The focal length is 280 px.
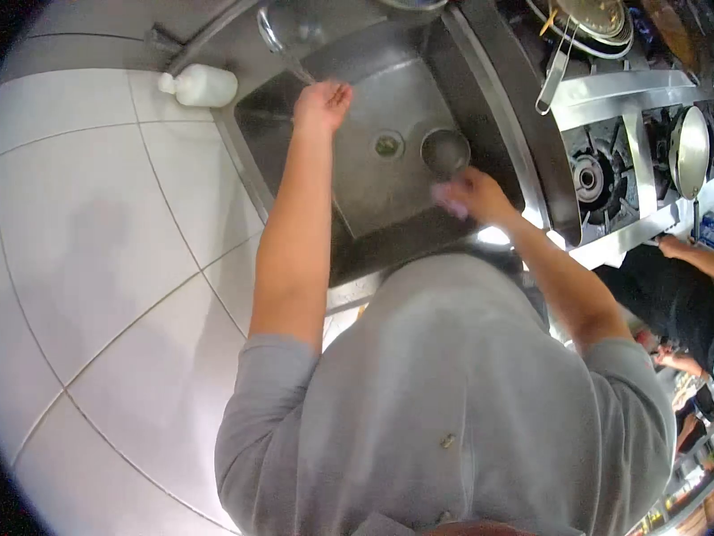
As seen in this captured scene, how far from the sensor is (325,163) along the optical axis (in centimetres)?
40.4

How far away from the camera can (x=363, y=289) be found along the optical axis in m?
0.65

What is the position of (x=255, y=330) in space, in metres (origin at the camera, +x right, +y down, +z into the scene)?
(-0.126, 0.076, 0.316)

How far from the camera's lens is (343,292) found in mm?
660

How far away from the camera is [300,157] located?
383 millimetres

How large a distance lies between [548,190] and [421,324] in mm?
441

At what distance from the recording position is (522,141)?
43.4 cm

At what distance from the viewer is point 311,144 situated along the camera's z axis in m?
0.39

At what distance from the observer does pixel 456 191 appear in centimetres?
48.6

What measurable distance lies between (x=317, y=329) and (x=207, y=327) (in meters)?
0.18

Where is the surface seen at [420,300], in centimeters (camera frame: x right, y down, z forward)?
(7.6, 4.0, 32.4)

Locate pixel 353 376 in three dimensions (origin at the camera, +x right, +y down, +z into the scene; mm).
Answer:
(-4, 105, 251)

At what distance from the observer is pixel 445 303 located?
0.994 feet

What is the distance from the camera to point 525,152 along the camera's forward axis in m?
0.44
